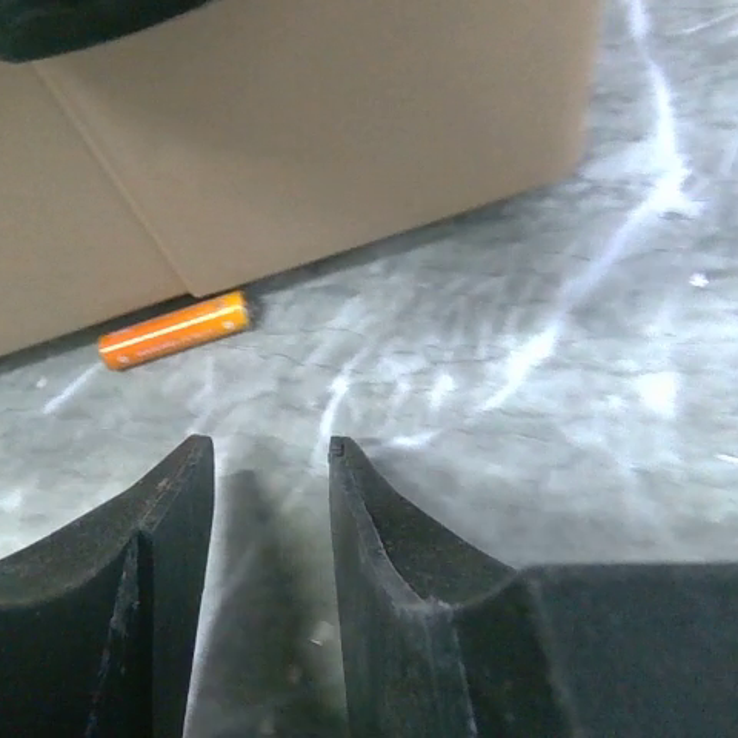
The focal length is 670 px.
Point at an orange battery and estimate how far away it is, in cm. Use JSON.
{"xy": [208, 322], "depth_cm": 17.8}
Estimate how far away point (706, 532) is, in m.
0.126
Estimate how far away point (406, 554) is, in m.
0.081
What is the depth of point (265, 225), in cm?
16.1
